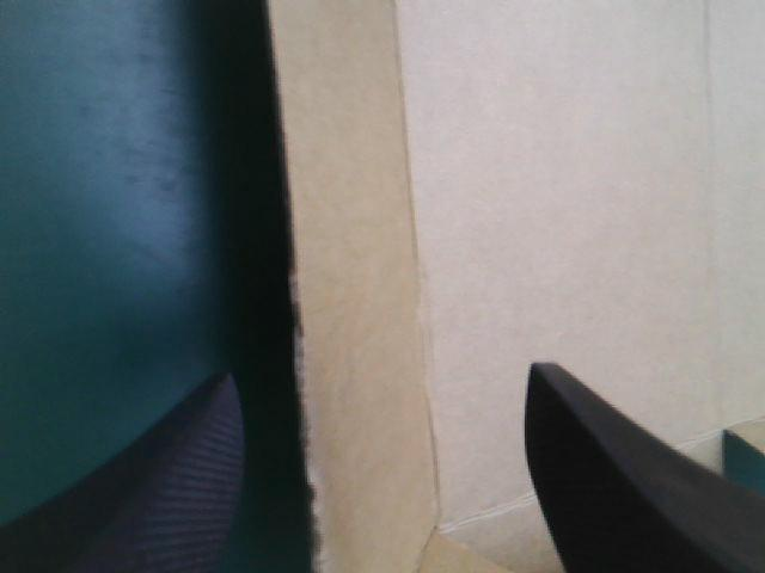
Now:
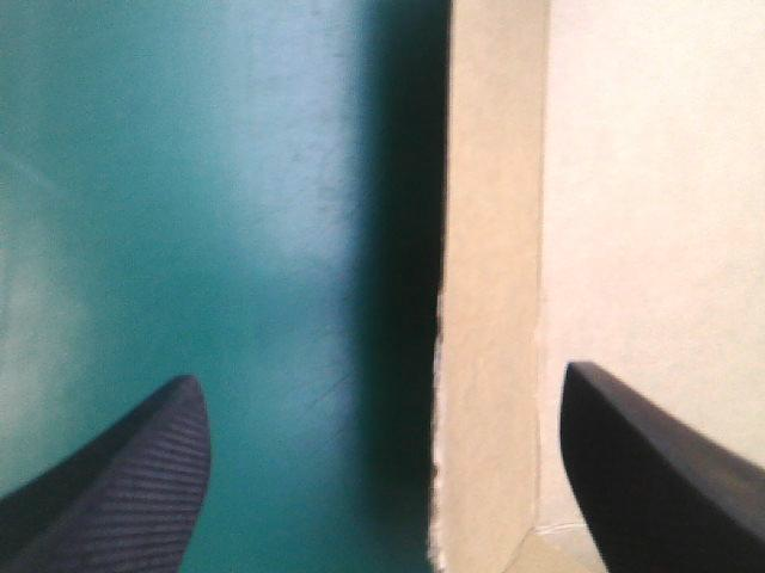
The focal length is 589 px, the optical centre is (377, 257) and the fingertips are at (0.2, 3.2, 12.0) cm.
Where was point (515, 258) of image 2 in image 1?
[385, 229]
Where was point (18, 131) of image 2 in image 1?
out of view
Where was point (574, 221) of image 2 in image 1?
[448, 185]
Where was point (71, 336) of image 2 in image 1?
out of view
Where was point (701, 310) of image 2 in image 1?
[586, 275]
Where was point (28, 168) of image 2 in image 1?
out of view
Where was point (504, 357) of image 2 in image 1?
[384, 344]
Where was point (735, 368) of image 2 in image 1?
[624, 332]
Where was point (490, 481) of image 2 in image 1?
[382, 488]
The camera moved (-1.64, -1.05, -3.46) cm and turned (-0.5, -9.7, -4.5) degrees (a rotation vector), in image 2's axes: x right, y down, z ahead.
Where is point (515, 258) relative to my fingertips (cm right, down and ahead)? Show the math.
In image 1: (385, 229)
Lens distortion: small
Corrected for the turn = (385, 229) rotated by (0.5, 9.7, 4.5) degrees = (488, 228)
Parallax in y = 228 - 258 = -30 px
Pixels from centre = 228 - 257 = -29 px
Depth = (focal length * move down - pixels from centre * move ahead) / parallax = (589 * (-1.05) - (-29) * (-3.46)) / (-30) = (-618.45 - 100.34) / (-30) = -718.79 / (-30) = 24.0 cm
Right of the camera = (x - centre x) * depth / focal length = (515 - 377) * 24.0 / 589 = 5.6 cm
Down from the camera = (y - centre y) * depth / focal length = (258 - 257) * 24.0 / 589 = 0.0 cm
From the fingertips = (right, down, depth) - fingertips = (5.6, 0.0, 24.0) - (0.2, 3.2, 12.0) = (5.4, -3.2, 12.0) cm
Is that point where the fingertips would close? no
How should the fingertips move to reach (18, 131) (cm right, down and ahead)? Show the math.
In image 1: out of view, so can't triangulate
Estimated depth ≈ 21.3 cm
Right of the camera ≈ -12.8 cm
Down from the camera ≈ -4.5 cm
From the fingertips = (right, down, depth) - fingertips = (-12.8, -4.5, 21.3) - (0.2, 3.2, 12.0) = (-13.0, -7.7, 9.3) cm
Is that point where the fingertips would close? no
